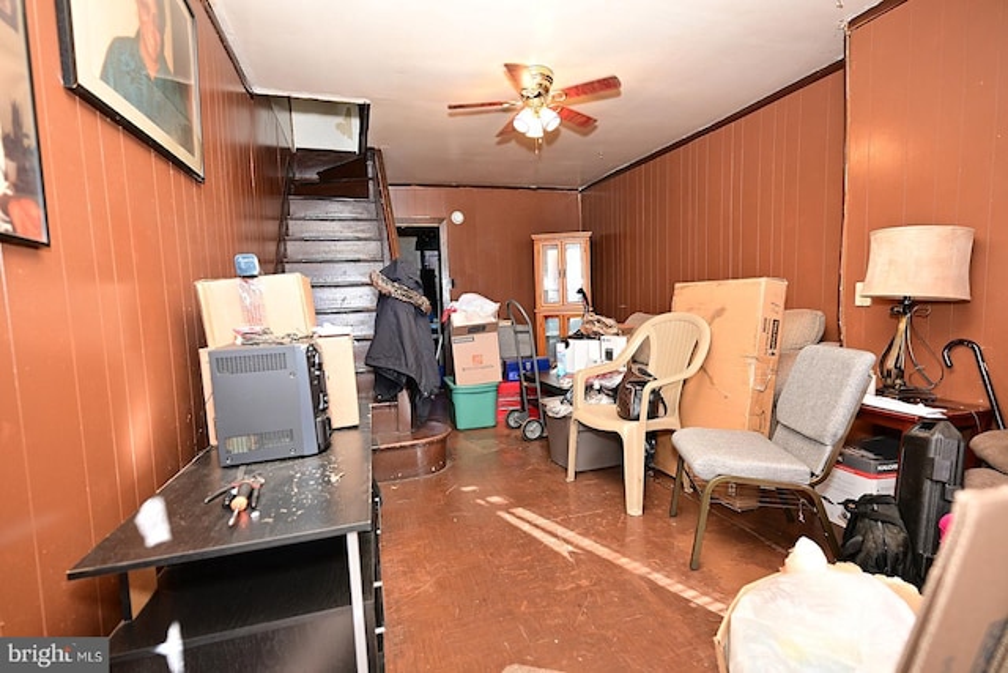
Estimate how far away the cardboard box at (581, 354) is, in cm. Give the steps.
Endpoints: (556, 357), (601, 357)
Physical size: about 36.7 cm
Size in pixels = 601 - 556 = 45 px
Focal length: about 470 px
Depth = focal length * physical size / size in pixels = 470 * 36.7 / 45 = 383.3 cm
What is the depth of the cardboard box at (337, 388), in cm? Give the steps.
Endpoints: (333, 335), (345, 428)
Physical size: about 37.8 cm
Size in pixels = sqrt((345 - 333)^2 + (428 - 335)^2) = 94 px
Depth = focal length * physical size / size in pixels = 470 * 37.8 / 94 = 189.0 cm
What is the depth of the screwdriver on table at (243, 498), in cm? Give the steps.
Endpoints: (247, 479), (234, 525)
Physical size: about 12.2 cm
Size in pixels = sqrt((247 - 234)^2 + (525 - 479)^2) = 48 px
Depth = focal length * physical size / size in pixels = 470 * 12.2 / 48 = 119.5 cm
